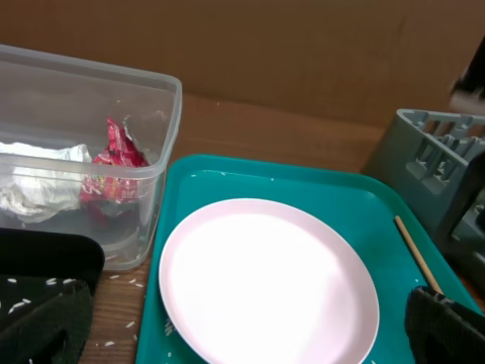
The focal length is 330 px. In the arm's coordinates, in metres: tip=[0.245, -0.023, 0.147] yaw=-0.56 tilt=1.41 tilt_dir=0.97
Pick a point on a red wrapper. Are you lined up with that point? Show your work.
Red wrapper: at (102, 188)
Where the gripper would land, going straight down: below the picture
Offset right in the picture ≈ -0.087 m
Offset up in the picture ≈ 0.122 m
Picture right, in the arm's axes = (cos(yaw), sin(yaw)) = (cos(-0.56), sin(-0.56)) = (0.847, -0.531)
Picture up, in the arm's axes = (-sin(yaw), cos(yaw)) = (0.531, 0.847)
Move = offset right * picture right + offset up * picture up = -0.087 * (0.847, -0.531) + 0.122 * (0.531, 0.847) = (-0.009, 0.150) m
Goal = tip + move = (0.245, -0.023) + (-0.009, 0.150) = (0.236, 0.127) m
Distance to move = sqrt((-0.009)^2 + 0.150^2) = 0.150 m
Lined up (within 0.02 m)? 0.150 >= 0.02, so no
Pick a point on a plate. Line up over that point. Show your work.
Plate: at (268, 288)
Where the gripper would land, going straight down: below the picture
Offset right in the picture ≈ 0.051 m
Offset up in the picture ≈ 0.120 m
Picture right, in the arm's axes = (cos(yaw), sin(yaw)) = (cos(-0.56), sin(-0.56)) = (0.847, -0.531)
Picture up, in the arm's axes = (-sin(yaw), cos(yaw)) = (0.531, 0.847)
Move = offset right * picture right + offset up * picture up = 0.051 * (0.847, -0.531) + 0.120 * (0.531, 0.847) = (0.107, 0.075) m
Goal = tip + move = (0.245, -0.023) + (0.107, 0.075) = (0.352, 0.052) m
Distance to move = sqrt(0.107^2 + 0.075^2) = 0.131 m
Already lined up (within 0.02 m)? 0.131 >= 0.02, so no
